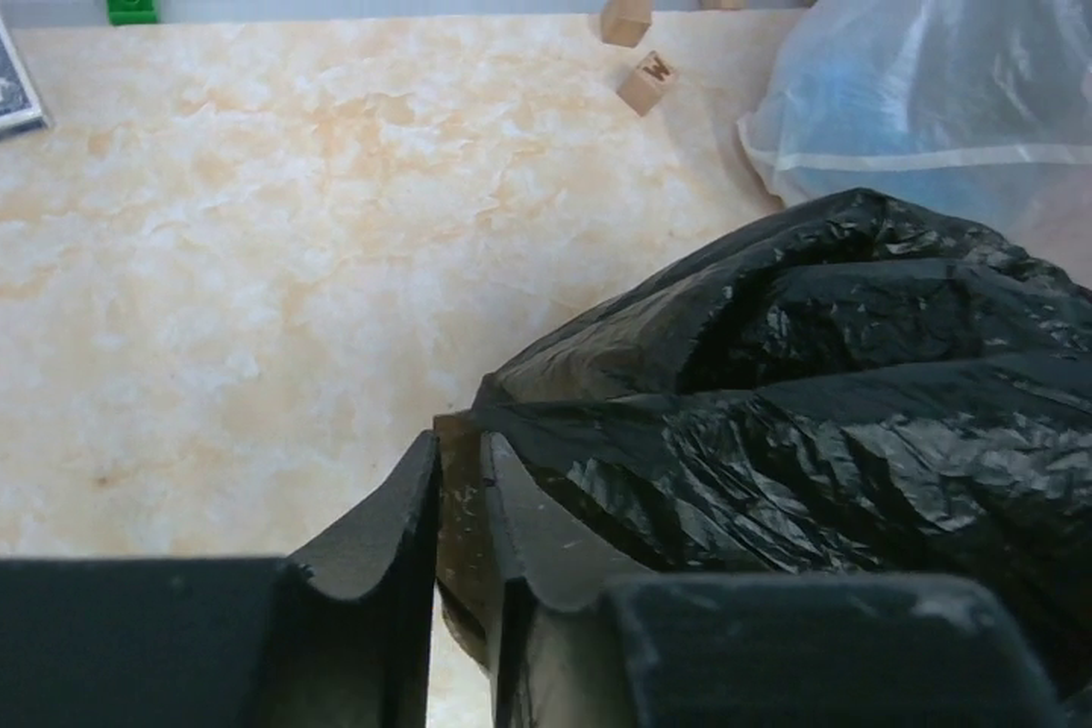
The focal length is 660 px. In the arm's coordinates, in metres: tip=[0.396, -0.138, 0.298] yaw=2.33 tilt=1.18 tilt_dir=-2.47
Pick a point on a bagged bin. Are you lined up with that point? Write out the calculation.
Bagged bin: at (809, 410)
Going straight down, the gripper lands at: (366, 524)
Gap right in the image ≈ 0.085 m
Gap up in the image ≈ 0.011 m
Image right, in the arm's axes = (cos(yaw), sin(yaw)) = (cos(2.33), sin(2.33)) = (-0.688, 0.725)
Image up, in the arm's axes = (-sin(yaw), cos(yaw)) = (-0.725, -0.688)
Move = gap right × image right + gap up × image up = 0.085 × (-0.688, 0.725) + 0.011 × (-0.725, -0.688) = (-0.066, 0.054) m
Target = tip + move = (0.396, -0.138) + (-0.066, 0.054) = (0.330, -0.084) m
Length of the move = √((-0.066)² + 0.054²) = 0.085 m
Lined up (within 0.02 m)? 0.085 ≥ 0.02, so no
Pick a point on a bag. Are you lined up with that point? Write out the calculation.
Bag: at (924, 106)
Going straight down, the gripper lands at: (366, 524)
Gap right in the image ≈ 0.316 m
Gap up in the image ≈ 0.245 m
Image right, in the arm's axes = (cos(yaw), sin(yaw)) = (cos(2.33), sin(2.33)) = (-0.688, 0.725)
Image up, in the arm's axes = (-sin(yaw), cos(yaw)) = (-0.725, -0.688)
Move = gap right × image right + gap up × image up = 0.316 × (-0.688, 0.725) + 0.245 × (-0.725, -0.688) = (-0.395, 0.061) m
Target = tip + move = (0.396, -0.138) + (-0.395, 0.061) = (0.001, -0.077) m
Length of the move = √((-0.395)² + 0.061²) = 0.400 m
Lined up (within 0.02 m)? 0.400 ≥ 0.02, so no
